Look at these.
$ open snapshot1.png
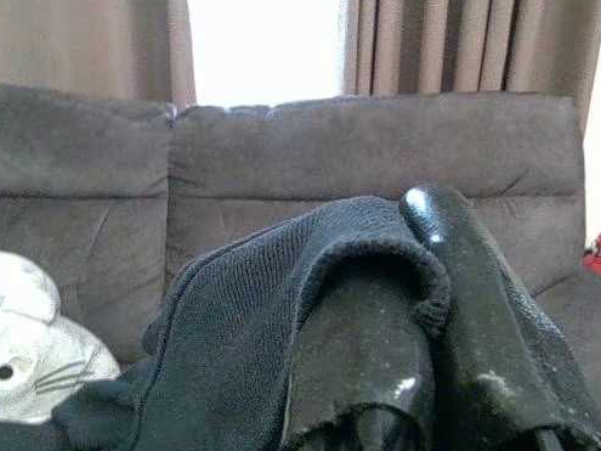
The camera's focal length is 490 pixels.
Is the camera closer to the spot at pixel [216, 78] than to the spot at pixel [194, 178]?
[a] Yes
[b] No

b

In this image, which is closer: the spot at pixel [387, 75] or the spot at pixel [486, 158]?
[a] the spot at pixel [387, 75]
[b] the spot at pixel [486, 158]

b

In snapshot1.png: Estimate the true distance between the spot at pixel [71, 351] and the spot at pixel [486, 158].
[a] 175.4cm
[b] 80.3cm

b

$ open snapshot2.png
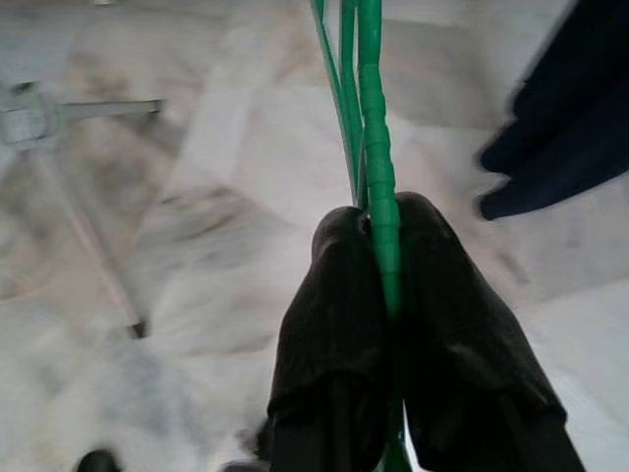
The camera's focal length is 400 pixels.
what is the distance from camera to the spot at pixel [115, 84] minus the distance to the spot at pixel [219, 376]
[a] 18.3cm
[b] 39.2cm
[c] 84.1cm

a

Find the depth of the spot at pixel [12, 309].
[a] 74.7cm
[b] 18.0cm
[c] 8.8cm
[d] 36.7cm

a

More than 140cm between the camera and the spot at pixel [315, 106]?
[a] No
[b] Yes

a

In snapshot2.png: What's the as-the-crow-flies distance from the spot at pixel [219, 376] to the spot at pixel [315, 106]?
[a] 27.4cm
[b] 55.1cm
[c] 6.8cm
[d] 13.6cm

b

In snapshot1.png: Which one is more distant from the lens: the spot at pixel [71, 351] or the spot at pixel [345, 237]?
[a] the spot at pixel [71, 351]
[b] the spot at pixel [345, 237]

a

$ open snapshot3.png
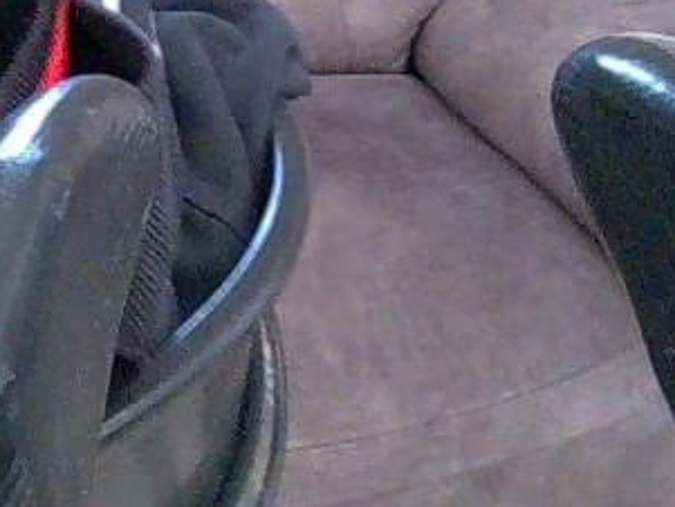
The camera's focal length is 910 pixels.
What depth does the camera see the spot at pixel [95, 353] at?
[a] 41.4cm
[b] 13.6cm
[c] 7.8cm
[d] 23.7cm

c

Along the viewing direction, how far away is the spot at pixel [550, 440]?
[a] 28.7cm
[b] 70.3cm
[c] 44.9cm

b

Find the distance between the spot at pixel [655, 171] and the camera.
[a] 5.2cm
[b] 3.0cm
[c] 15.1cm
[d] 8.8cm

d

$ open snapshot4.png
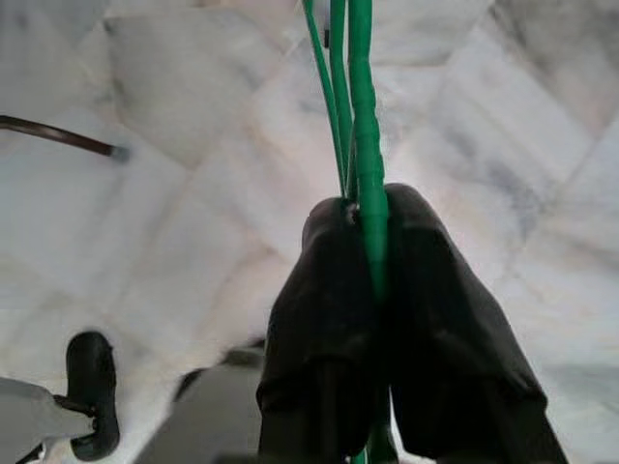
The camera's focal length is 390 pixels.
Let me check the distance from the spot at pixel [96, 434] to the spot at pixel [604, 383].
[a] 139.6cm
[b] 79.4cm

b

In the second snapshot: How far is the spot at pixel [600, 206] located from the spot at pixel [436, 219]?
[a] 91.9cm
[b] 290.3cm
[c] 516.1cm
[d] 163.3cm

a

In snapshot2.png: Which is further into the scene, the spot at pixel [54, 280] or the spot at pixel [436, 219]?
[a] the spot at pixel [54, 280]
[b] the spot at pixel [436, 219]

a

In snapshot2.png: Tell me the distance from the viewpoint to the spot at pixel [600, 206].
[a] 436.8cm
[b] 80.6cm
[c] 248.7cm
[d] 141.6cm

b

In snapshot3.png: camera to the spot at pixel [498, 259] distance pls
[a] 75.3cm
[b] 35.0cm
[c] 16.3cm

a

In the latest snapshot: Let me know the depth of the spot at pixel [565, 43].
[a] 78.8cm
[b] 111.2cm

a

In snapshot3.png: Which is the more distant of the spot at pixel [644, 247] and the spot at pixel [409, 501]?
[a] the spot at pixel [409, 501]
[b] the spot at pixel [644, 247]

a

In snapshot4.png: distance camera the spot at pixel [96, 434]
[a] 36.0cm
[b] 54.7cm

b

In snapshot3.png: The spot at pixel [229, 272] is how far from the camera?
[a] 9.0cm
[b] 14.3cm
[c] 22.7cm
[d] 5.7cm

c

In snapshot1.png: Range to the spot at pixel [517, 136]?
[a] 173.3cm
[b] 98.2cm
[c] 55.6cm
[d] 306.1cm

b

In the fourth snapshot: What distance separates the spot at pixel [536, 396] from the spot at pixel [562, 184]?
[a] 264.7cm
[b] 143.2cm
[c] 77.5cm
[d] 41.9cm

c

